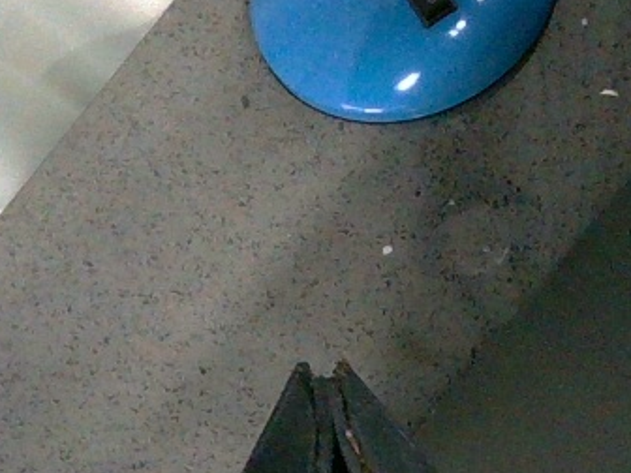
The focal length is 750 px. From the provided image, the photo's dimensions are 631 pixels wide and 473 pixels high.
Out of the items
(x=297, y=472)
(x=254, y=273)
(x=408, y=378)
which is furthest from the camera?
(x=254, y=273)

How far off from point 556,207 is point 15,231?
0.26m

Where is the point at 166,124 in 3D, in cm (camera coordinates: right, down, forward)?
(-7.5, -5.6, 37.1)

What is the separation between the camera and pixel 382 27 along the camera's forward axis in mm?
326

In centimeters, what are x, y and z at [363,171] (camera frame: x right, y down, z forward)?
(2.0, -2.8, 33.3)

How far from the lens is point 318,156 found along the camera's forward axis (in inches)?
13.47

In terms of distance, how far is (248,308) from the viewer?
1.084 feet

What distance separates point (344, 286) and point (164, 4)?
18.4cm

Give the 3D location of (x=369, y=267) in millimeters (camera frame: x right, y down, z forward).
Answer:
(22, 13, 320)

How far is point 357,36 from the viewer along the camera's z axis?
0.33 metres

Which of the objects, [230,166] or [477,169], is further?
[230,166]

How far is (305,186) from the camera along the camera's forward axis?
33.9 centimetres

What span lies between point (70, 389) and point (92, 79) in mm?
176

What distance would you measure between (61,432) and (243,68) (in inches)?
7.69

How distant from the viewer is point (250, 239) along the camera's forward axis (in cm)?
34.0

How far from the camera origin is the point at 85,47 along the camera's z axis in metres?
0.40

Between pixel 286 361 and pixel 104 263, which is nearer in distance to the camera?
pixel 286 361

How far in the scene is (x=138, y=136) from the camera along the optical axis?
1.229 ft

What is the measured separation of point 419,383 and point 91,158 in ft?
0.66

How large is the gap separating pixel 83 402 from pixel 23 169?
13.3cm

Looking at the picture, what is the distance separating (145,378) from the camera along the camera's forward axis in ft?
1.10

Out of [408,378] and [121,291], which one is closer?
[408,378]

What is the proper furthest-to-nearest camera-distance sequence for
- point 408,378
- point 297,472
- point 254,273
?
1. point 254,273
2. point 408,378
3. point 297,472
